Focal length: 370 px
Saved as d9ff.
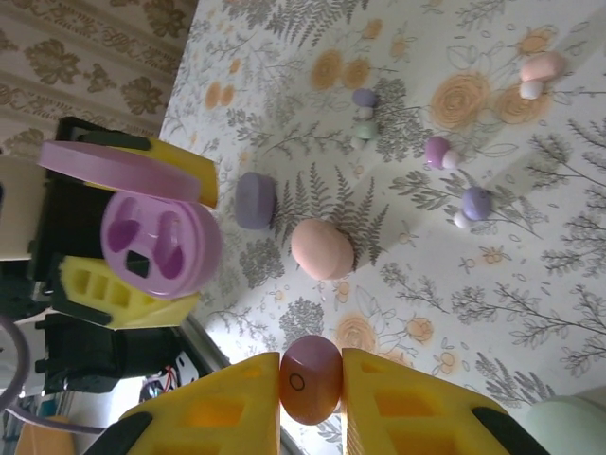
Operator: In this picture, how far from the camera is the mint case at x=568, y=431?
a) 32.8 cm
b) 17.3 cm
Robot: b
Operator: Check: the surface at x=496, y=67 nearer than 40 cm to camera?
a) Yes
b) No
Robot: a
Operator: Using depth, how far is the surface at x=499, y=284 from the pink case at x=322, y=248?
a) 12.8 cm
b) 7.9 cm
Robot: a
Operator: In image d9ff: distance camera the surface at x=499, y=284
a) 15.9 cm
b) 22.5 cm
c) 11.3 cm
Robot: b
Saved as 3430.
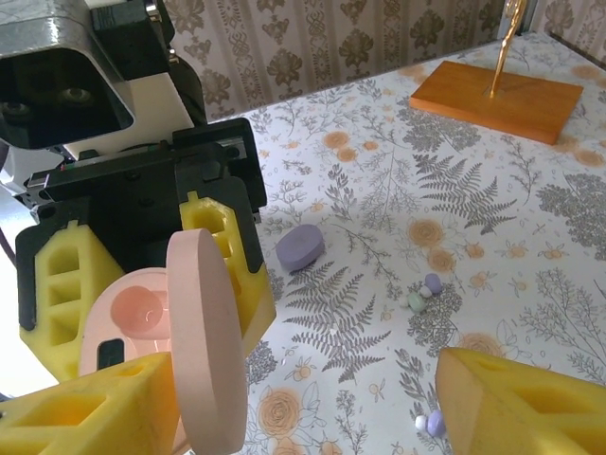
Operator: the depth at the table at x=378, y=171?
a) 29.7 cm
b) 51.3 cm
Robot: b
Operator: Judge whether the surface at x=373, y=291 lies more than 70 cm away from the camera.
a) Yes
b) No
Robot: b
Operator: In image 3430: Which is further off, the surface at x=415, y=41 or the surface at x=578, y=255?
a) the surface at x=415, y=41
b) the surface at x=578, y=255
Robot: a
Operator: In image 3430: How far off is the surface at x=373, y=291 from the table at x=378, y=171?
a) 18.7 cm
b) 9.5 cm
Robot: a
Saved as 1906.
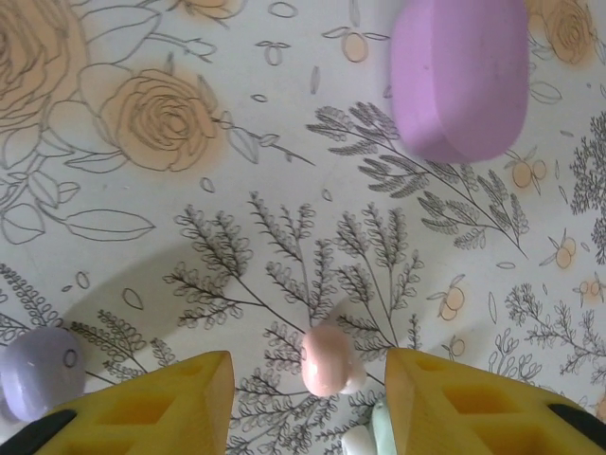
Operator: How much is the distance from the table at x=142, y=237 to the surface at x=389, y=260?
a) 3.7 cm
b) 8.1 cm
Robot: b
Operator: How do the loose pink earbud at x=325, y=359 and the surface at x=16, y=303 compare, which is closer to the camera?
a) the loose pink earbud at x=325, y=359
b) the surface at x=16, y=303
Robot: b
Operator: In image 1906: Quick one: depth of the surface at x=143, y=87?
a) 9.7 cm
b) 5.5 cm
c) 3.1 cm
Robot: a
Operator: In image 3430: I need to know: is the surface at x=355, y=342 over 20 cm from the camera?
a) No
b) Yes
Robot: b
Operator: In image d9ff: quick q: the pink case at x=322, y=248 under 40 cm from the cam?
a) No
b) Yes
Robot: b
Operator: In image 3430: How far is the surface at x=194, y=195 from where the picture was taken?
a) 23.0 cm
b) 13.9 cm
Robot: b
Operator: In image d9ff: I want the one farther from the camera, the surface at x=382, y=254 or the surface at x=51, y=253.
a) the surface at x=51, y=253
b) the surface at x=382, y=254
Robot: b
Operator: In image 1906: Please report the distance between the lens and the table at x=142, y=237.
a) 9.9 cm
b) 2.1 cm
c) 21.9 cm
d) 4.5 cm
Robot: a
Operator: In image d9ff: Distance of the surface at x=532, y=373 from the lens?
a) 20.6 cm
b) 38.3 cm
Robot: a
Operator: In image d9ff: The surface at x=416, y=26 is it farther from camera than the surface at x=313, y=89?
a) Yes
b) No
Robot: b
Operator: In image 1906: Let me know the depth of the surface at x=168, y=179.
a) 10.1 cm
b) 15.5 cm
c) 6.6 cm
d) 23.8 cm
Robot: a
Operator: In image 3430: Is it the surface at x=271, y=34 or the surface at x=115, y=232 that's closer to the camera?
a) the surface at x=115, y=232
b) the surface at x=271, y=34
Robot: a
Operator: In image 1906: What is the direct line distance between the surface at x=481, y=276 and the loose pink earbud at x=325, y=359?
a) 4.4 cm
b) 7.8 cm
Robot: b
